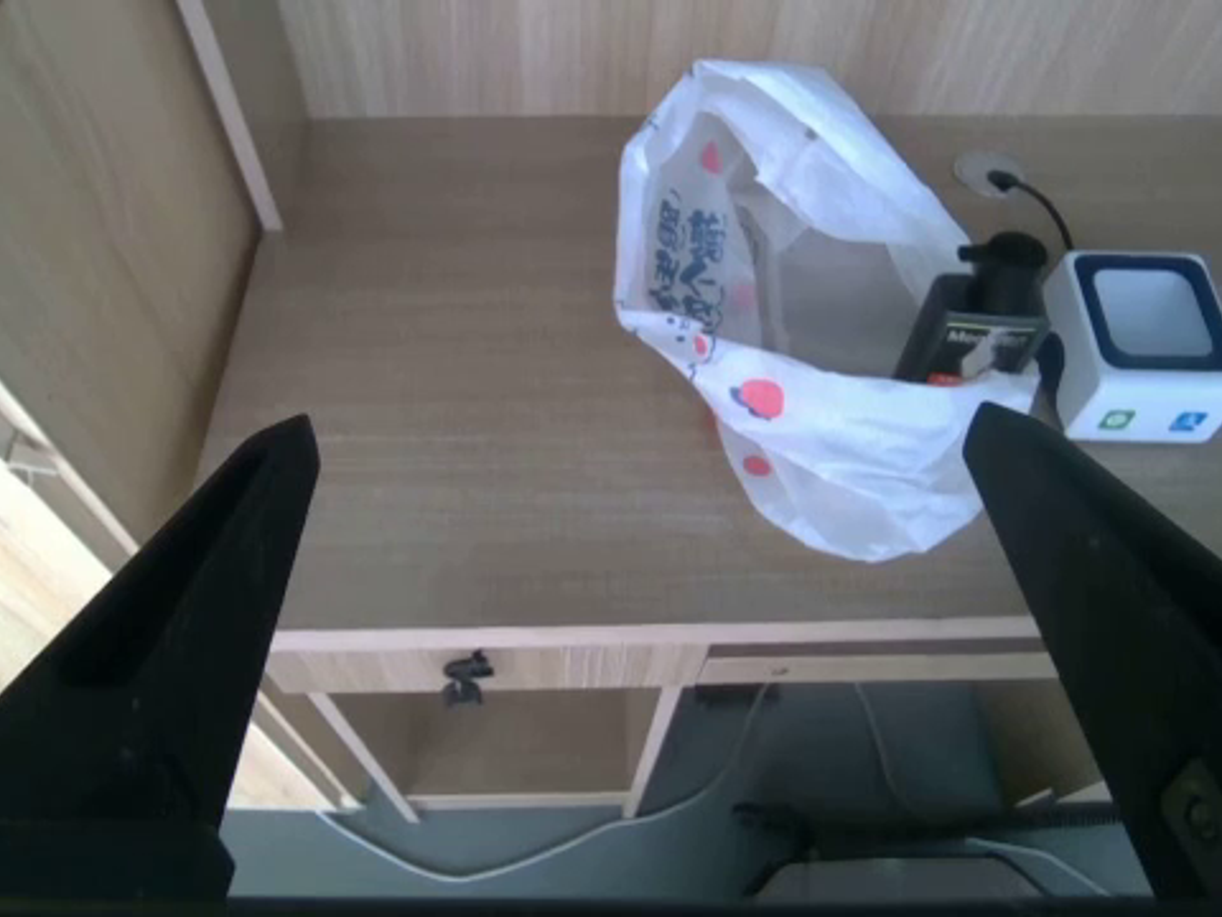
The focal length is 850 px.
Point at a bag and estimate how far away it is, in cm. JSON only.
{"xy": [790, 240], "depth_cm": 63.8}
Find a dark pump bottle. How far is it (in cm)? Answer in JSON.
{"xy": [986, 304], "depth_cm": 47.3}
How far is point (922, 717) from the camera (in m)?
1.172
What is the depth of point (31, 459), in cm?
41.5
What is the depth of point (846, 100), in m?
0.523
